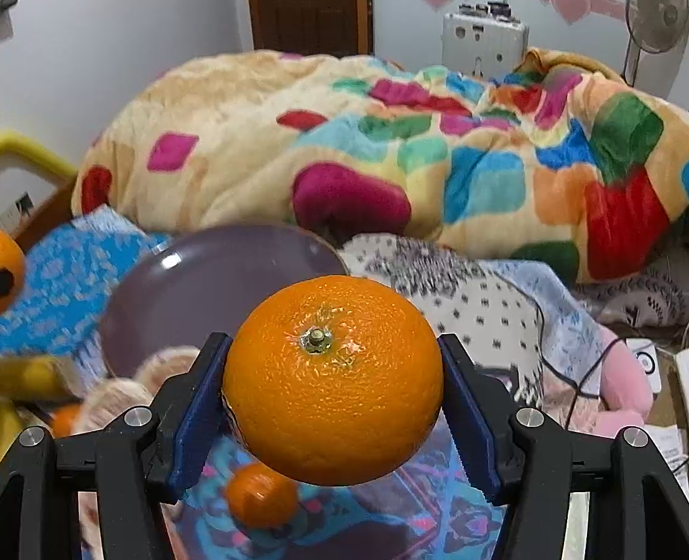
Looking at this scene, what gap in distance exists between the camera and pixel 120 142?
0.635m

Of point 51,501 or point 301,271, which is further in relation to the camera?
point 301,271

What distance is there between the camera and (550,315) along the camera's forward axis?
1.301ft

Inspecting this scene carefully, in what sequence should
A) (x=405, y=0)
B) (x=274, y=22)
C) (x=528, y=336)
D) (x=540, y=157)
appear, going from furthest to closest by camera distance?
(x=274, y=22)
(x=405, y=0)
(x=540, y=157)
(x=528, y=336)

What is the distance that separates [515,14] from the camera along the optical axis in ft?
4.687

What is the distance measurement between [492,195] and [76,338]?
1.668 ft

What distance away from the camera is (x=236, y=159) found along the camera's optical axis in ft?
1.797

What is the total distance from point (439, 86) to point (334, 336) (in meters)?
0.943

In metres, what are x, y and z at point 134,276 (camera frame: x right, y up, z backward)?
(-0.181, 0.000, -0.298)

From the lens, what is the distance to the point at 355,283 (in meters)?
0.109

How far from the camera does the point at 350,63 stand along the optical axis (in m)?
0.876

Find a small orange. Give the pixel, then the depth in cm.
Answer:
(261, 495), 16.2 cm

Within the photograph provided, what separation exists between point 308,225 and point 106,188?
457 millimetres

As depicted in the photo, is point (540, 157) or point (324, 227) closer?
point (324, 227)

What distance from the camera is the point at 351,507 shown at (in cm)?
18.1

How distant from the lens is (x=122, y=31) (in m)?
1.272

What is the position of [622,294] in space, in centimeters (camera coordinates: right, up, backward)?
(41.1, -3.1, -46.0)
